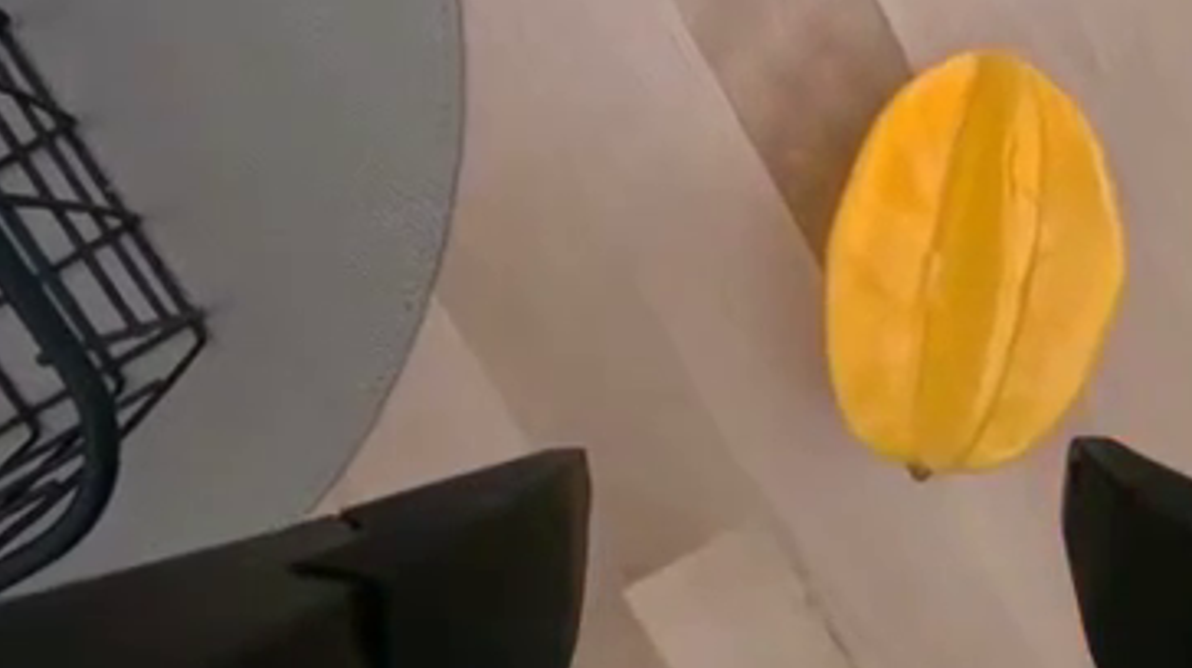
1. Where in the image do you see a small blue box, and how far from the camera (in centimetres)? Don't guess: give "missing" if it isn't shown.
missing
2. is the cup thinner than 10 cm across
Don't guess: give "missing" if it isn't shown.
missing
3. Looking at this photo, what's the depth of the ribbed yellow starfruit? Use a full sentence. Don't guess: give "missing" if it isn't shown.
As far as I can tell, the ribbed yellow starfruit is 23.6 cm from the camera.
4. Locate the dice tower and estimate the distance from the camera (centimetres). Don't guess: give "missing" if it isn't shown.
missing
